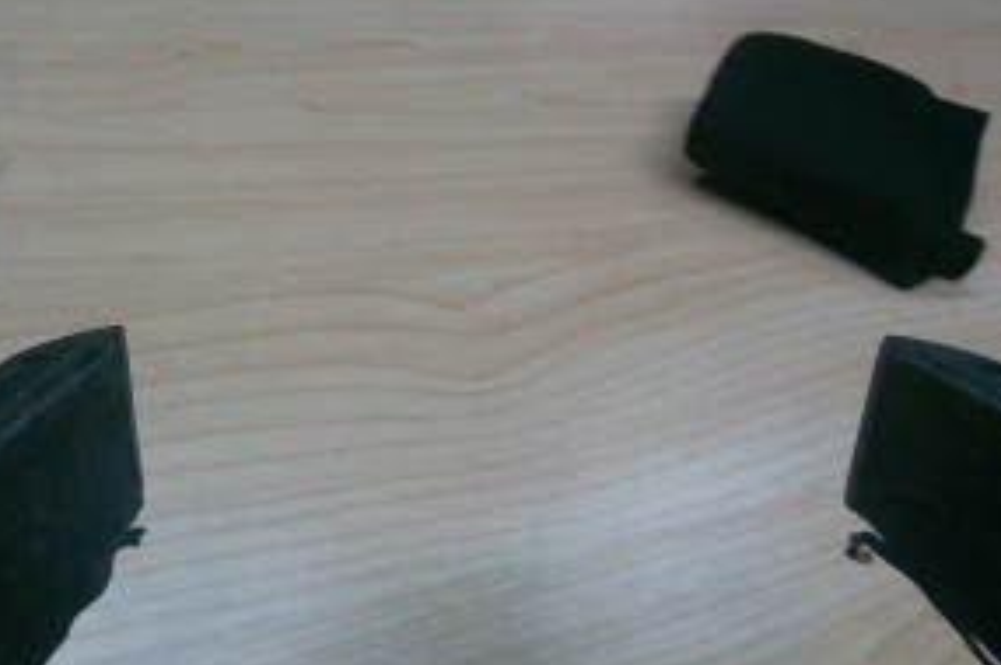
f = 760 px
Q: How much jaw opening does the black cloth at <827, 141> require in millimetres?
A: 86
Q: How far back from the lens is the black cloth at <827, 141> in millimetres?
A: 236
